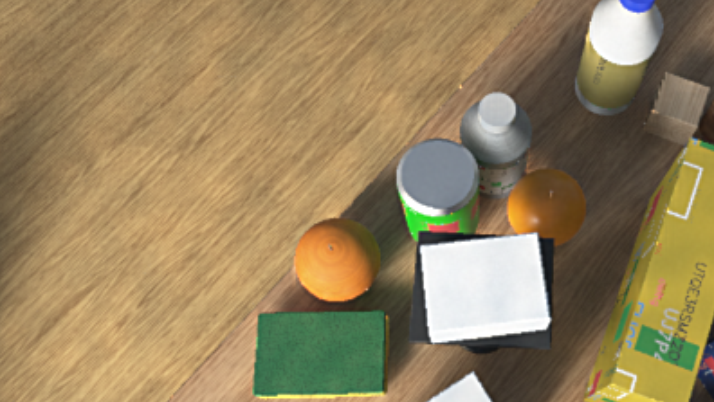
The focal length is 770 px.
Prompt: What is the distance between the camera and the cube at (677,109) (mm)? Roughly is fine.
Response: 682 millimeters.

Prompt: Distance, the cube at (677,109) to the bottle at (496,143) (mm)? Roughly is fine.
Response: 194 millimeters.

Prompt: I'd like to know how much farther the surface at (276,71) is than the bottle at (496,143) from where the camera is. Measure in mm. Roughly is fine.
Response: 1216 millimeters.

Prompt: Distance of the surface at (220,18) from the lens (mm)? Roughly is fine.
Response: 1908 millimeters.

Prompt: Can you measure the surface at (276,71) to the surface at (375,262) (mm)? Roughly is fine.
Response: 1233 millimeters.

